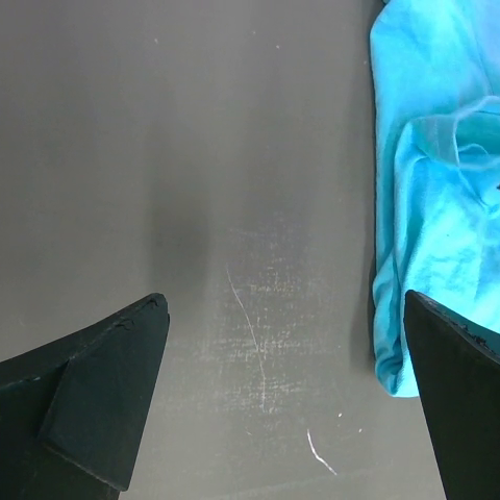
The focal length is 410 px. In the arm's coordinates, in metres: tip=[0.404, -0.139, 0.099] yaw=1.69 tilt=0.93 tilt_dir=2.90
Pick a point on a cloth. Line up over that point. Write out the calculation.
Cloth: pixel (485, 80)
Where the gripper would land: (222, 282)
Error right in the picture ≈ 0.172 m
Error up in the picture ≈ 0.128 m
Picture right, in the arm's axes = (cos(yaw), sin(yaw)) = (cos(1.69), sin(1.69)) = (-0.119, 0.993)
Picture up, in the arm's axes = (-sin(yaw), cos(yaw)) = (-0.993, -0.119)
Move = error right · picture right + error up · picture up = 0.172 · (-0.119, 0.993) + 0.128 · (-0.993, -0.119) = (-0.148, 0.156) m
Target = tip + move = (0.404, -0.139) + (-0.148, 0.156) = (0.256, 0.017) m
Length of the move = √((-0.148)² + 0.156²) = 0.215 m
Already lined up (within 0.02 m)? 0.215 ≥ 0.02, so no
